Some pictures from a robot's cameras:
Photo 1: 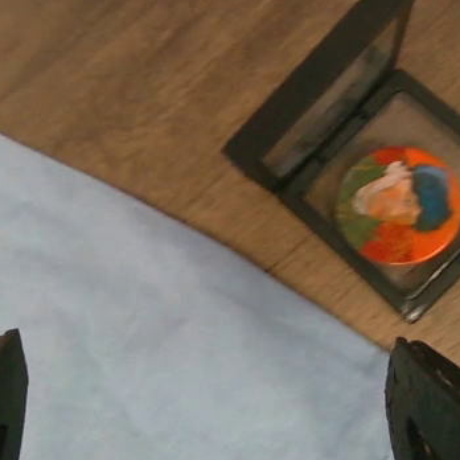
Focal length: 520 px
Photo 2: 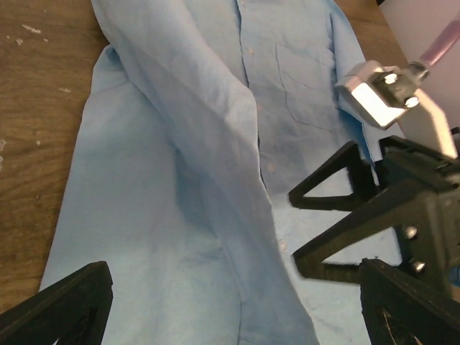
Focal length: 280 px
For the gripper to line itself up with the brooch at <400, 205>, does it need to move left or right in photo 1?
right

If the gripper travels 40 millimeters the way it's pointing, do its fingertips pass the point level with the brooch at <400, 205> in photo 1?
nope

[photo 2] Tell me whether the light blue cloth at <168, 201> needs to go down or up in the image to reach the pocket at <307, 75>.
up

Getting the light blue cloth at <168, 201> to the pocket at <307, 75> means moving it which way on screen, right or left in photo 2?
right

